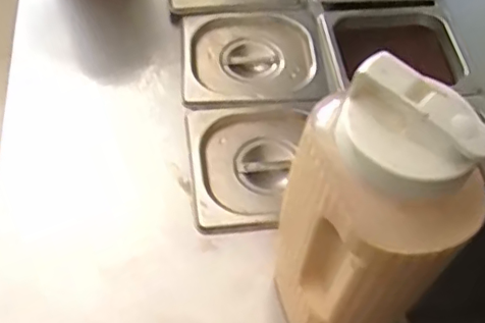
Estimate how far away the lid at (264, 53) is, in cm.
72.6
